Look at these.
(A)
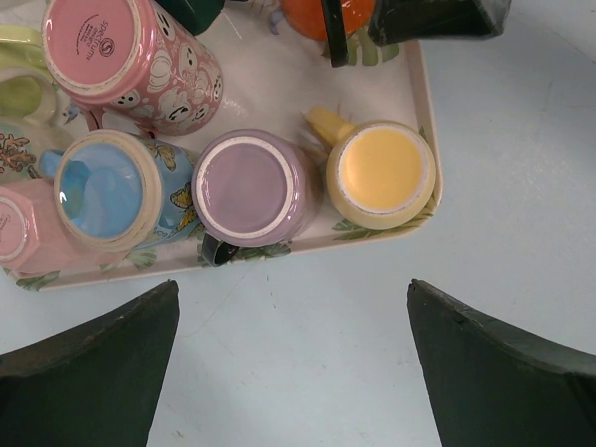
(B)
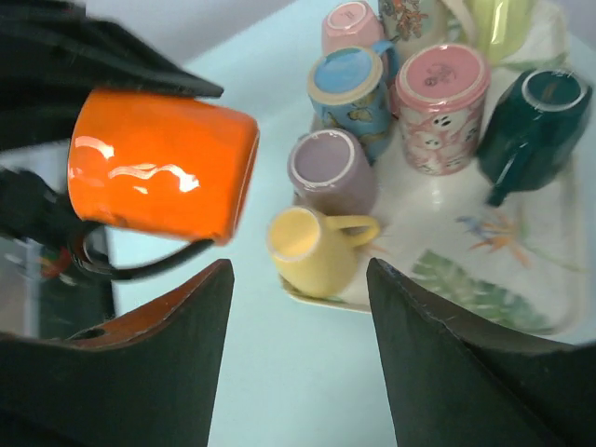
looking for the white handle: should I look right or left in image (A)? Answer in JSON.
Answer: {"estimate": "left"}
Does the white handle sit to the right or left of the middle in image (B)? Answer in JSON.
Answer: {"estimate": "right"}
